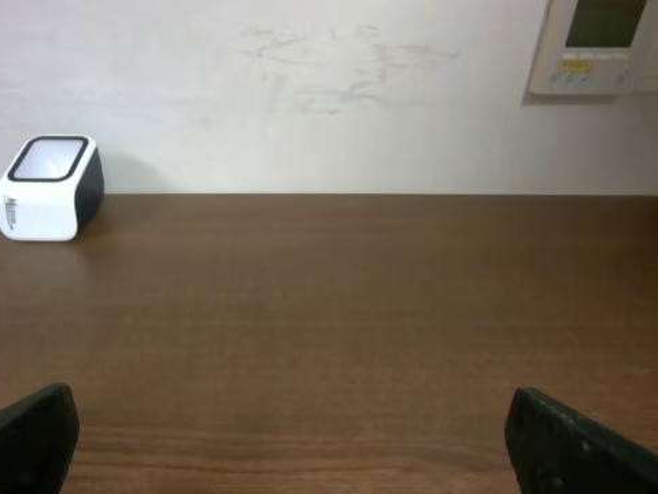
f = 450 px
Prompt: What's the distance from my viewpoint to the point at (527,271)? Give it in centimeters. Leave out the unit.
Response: 48.7

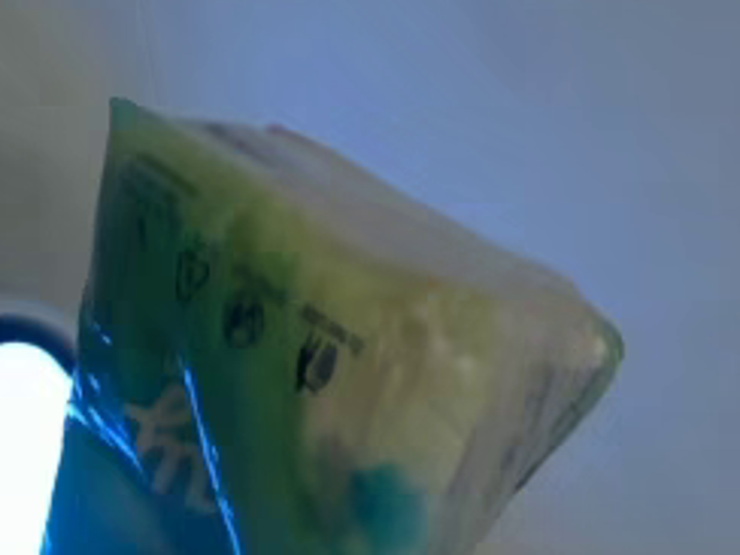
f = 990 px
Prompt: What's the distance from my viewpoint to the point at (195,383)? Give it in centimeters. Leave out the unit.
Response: 8.7

